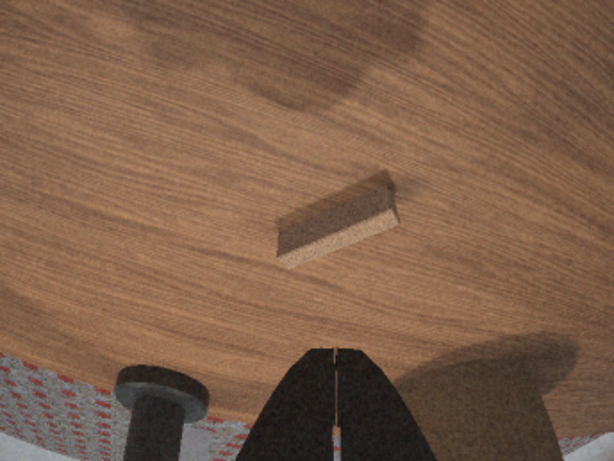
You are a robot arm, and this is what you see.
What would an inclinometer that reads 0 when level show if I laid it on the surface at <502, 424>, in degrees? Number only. 88
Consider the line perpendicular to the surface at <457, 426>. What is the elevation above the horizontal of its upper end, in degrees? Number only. 2
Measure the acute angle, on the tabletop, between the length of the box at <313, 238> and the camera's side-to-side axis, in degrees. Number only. 30
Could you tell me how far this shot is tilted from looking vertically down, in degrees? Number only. 43
